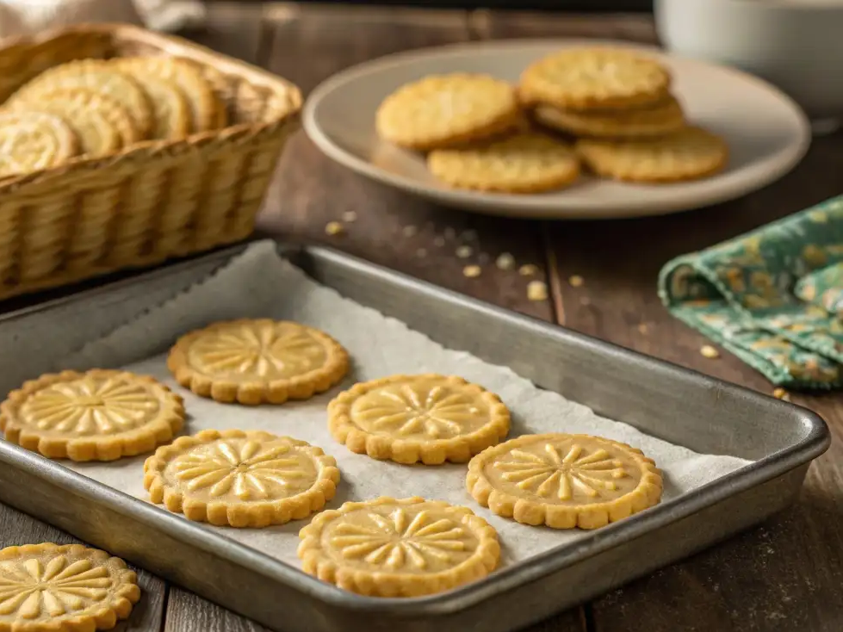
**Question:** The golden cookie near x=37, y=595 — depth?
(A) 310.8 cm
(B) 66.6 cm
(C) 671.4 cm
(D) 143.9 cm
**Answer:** (B)

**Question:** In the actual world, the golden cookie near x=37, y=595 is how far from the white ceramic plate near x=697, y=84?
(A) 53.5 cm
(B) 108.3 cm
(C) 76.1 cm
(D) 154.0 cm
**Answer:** (A)

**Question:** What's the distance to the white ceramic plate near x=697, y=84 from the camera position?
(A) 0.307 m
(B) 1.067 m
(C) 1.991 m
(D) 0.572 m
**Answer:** (B)

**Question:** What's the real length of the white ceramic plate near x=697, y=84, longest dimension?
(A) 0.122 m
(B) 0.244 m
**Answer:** (B)

